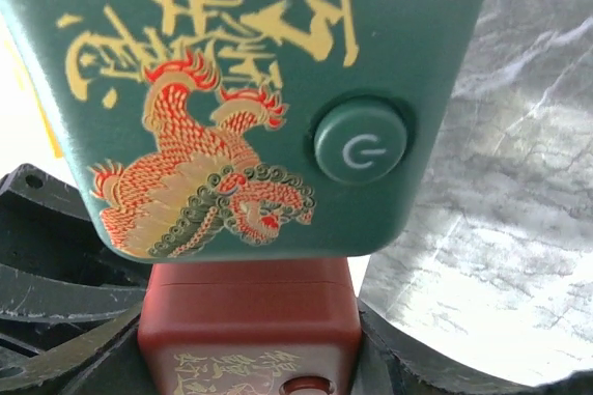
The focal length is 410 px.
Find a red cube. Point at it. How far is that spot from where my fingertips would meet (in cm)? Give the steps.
Where the fingertips would meet: at (254, 296), depth ≈ 14.9 cm
Red cube: at (249, 353), depth ≈ 10.0 cm
Forward = object depth - fingertip depth = 10.0 - 14.9 = -4.9 cm
Right of the fingertips ≈ 0.0 cm
Down from the fingertips ≈ 0.8 cm
Distance = sqrt(forward^2 + right^2 + down^2) = sqrt((-4.9)^2 + 0.0^2 + 0.8^2) = 5.0 cm
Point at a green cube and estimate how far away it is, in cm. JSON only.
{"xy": [242, 123], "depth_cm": 6.0}
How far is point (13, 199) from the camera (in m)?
0.184
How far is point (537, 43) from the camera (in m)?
0.116
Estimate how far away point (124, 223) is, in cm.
7.2
